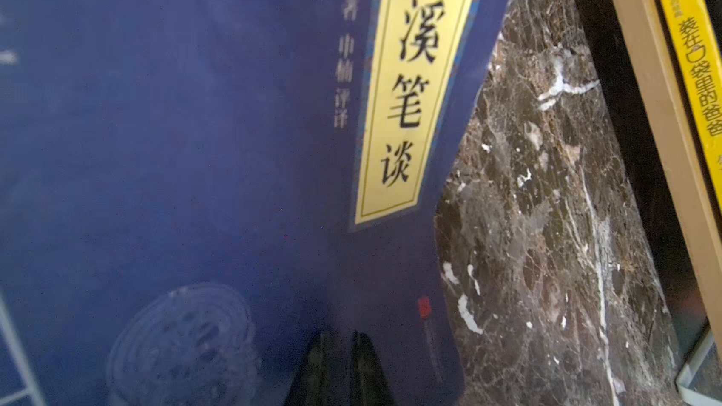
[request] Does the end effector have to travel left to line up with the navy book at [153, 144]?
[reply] Yes.
